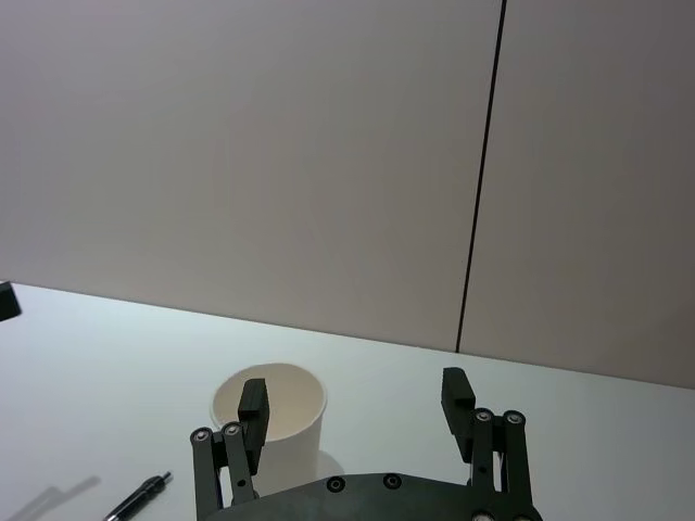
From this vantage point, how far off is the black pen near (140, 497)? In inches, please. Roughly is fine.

Close to 15 in.

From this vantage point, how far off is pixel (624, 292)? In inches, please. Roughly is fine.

Close to 19 in.

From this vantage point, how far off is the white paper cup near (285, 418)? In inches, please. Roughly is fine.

Close to 15 in.

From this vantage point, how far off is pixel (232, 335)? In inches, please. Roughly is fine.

Close to 24 in.

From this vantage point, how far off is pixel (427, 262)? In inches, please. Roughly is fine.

Close to 21 in.

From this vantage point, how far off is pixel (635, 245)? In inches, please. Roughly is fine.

Close to 18 in.

